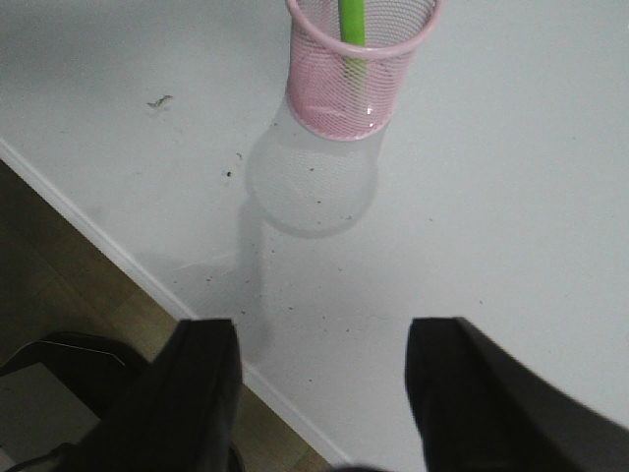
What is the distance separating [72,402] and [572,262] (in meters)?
0.790

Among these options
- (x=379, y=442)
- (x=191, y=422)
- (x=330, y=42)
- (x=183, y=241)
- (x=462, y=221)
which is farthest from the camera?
(x=462, y=221)

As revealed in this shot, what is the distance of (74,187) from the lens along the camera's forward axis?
1.055 feet

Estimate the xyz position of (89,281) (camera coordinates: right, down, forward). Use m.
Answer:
(-0.451, 0.116, 0.993)

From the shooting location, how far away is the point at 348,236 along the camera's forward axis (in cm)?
32.6

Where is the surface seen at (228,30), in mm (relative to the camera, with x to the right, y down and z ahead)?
(-64, -149, 375)

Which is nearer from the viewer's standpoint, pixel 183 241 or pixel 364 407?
pixel 364 407

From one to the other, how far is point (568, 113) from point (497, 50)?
0.074 m

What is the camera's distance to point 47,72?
0.350 metres

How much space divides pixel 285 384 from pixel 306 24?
0.205 m

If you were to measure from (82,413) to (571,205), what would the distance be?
78.6 centimetres

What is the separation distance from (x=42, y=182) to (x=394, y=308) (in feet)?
0.802

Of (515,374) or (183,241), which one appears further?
(183,241)

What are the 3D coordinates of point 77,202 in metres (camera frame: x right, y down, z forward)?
(-0.153, -0.015, 0.319)

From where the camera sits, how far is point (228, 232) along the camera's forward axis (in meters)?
0.320

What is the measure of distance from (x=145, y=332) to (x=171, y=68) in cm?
72.9

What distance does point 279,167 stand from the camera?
339 mm

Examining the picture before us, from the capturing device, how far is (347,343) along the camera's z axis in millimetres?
302

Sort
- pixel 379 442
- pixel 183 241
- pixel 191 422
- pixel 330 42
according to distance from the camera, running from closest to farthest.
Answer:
pixel 191 422, pixel 330 42, pixel 379 442, pixel 183 241

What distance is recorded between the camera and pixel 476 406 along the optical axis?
0.287ft

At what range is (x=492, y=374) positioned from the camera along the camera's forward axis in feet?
0.292

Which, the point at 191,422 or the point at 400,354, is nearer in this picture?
the point at 191,422

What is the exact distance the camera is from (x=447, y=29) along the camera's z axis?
392 millimetres
